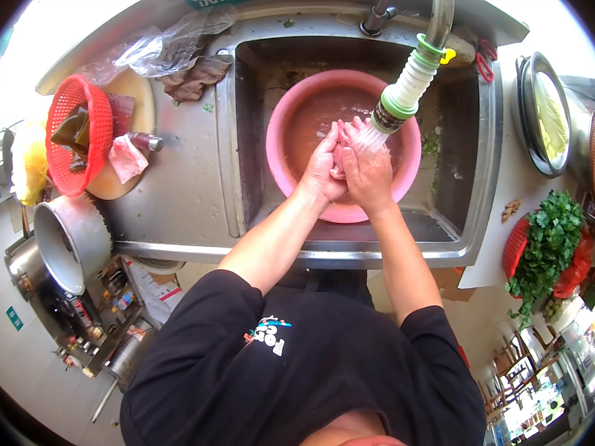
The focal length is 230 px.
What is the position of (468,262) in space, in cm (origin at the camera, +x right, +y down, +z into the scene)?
(43.5, 9.8, 46.0)

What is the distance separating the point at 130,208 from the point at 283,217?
1.342 feet

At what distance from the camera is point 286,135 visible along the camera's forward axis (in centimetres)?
52.5

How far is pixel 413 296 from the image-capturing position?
0.334 metres

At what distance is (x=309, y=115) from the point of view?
1.629ft

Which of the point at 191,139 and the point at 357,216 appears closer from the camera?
the point at 191,139

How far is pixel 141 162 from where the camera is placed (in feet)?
1.239

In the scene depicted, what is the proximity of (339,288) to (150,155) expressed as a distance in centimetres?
54.7

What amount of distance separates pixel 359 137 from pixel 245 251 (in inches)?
9.72

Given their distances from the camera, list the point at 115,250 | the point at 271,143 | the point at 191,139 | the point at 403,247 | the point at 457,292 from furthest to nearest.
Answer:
the point at 457,292, the point at 115,250, the point at 271,143, the point at 191,139, the point at 403,247

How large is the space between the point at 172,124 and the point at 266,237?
302 millimetres

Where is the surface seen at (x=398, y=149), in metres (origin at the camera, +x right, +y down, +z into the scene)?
(0.248, -0.181, 0.506)

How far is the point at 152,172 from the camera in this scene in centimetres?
42.8

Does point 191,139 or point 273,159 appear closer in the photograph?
point 191,139

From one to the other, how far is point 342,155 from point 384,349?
0.290m

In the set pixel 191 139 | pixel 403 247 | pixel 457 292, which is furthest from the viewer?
pixel 457 292

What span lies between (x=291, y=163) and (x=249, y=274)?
32.2 centimetres

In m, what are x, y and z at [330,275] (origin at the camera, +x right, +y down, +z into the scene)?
(0.090, 0.140, 0.602)

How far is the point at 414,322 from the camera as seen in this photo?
308 millimetres

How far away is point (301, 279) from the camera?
22.02 inches

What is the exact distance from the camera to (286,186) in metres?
0.524

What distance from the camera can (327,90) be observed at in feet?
1.513

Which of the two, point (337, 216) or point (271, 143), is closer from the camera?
point (271, 143)
